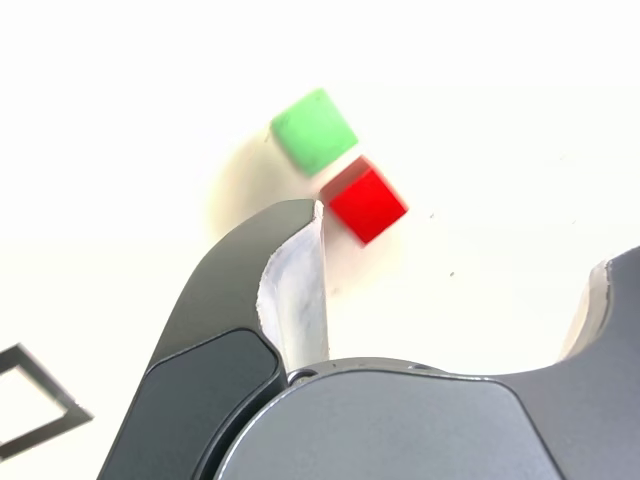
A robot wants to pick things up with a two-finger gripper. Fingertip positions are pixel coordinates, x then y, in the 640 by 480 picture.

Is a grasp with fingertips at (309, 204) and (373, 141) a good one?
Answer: No

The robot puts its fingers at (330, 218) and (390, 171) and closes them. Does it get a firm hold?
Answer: Yes

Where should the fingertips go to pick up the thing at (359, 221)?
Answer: [[326, 223], [394, 166]]

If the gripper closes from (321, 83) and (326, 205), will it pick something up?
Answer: No

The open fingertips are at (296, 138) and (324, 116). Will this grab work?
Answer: No

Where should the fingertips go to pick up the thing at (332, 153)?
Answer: [[273, 155], [347, 98]]

